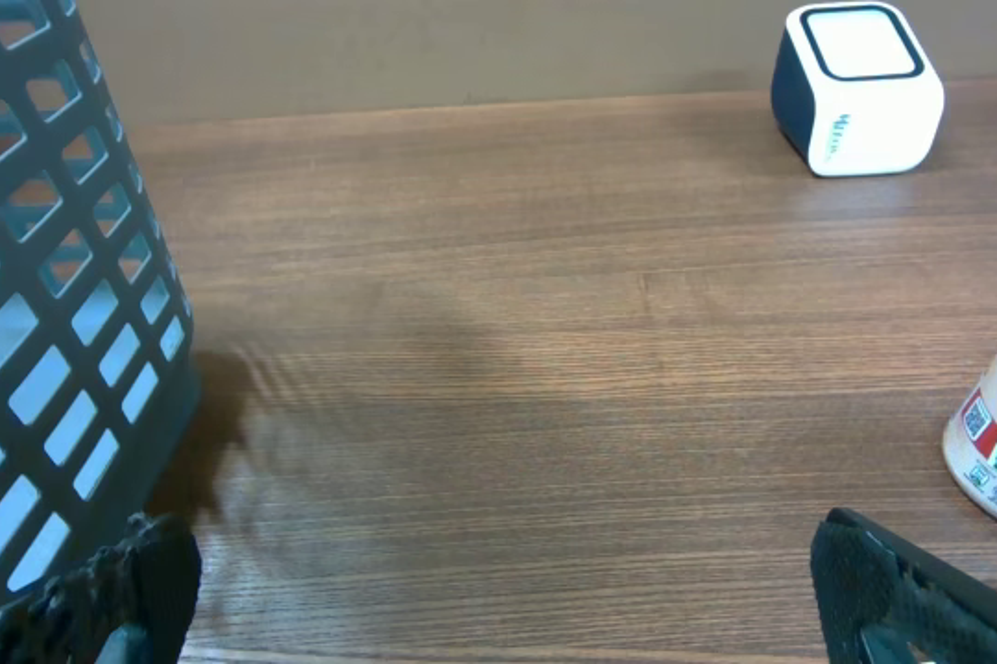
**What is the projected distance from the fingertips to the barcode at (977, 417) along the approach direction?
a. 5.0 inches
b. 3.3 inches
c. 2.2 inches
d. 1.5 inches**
a.

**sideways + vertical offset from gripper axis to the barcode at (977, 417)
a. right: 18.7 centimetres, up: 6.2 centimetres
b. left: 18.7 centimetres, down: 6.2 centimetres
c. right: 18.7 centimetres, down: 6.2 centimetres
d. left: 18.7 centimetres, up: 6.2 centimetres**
c.

